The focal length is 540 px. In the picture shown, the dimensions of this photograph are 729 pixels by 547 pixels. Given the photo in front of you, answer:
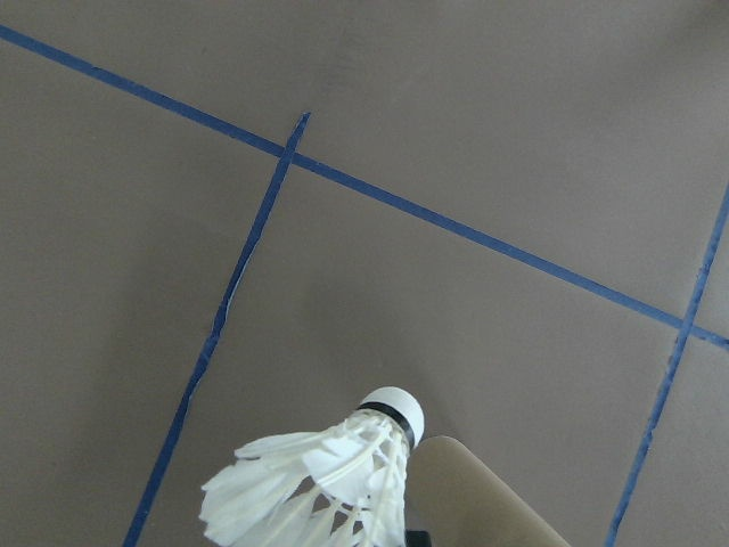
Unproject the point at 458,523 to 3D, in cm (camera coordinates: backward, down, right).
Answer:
(-34.6, 15.5, 6.1)

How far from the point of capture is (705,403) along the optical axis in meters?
0.49

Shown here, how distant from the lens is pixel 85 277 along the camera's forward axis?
1.525ft

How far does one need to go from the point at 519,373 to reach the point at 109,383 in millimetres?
360

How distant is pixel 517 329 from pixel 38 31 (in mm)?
497

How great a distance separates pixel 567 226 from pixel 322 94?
0.25 m

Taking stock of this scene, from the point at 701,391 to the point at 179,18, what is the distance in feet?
1.89

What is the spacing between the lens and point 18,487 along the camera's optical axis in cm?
46.0

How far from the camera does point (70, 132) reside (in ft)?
1.53

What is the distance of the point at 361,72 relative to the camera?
479 millimetres

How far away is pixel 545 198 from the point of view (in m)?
0.48

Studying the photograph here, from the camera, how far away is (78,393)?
46.3cm

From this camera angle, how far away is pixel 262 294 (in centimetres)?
47.1

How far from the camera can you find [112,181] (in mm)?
467

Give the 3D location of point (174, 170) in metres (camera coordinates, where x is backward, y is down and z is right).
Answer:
(-0.470, -0.099, -0.166)

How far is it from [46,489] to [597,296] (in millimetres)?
513

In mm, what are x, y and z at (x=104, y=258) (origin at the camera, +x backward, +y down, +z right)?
(-466, -22, -226)

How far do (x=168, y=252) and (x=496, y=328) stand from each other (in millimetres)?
297
